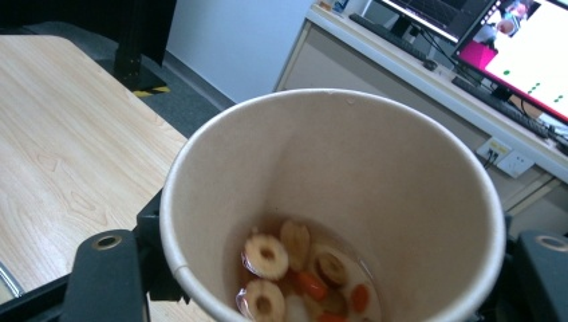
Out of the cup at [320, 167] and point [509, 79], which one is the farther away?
point [509, 79]
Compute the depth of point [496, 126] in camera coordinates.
1091 millimeters
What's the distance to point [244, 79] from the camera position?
1601 millimeters
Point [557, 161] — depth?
1046 millimeters
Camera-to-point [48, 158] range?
353 millimeters
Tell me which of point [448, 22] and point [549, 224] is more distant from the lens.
point [448, 22]
